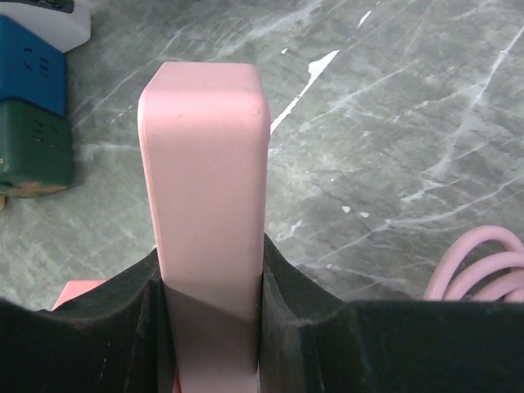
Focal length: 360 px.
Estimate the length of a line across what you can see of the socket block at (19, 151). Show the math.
Actual size ~ 7.6 cm
Edges: (19, 101), (19, 197)
Size in the image = 197 - 101 = 96 px
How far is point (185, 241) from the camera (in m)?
0.087
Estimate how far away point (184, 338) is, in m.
0.107
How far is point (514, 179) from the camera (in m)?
0.182
